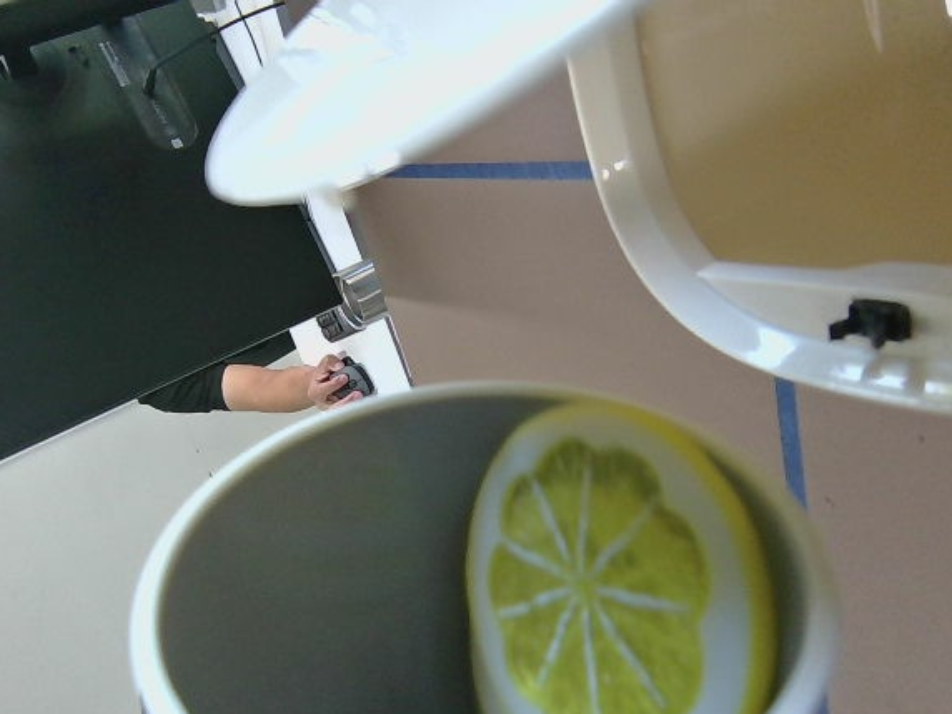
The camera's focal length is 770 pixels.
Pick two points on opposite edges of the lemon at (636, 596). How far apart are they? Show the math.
True size: about 4.6 cm
Edge pixels: (470, 609), (770, 586)
Apparent size = sqrt((770 - 470)^2 + (609 - 586)^2) = 301 px
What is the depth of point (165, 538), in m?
0.113
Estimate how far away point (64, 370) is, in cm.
59.1
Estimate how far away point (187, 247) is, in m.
0.639
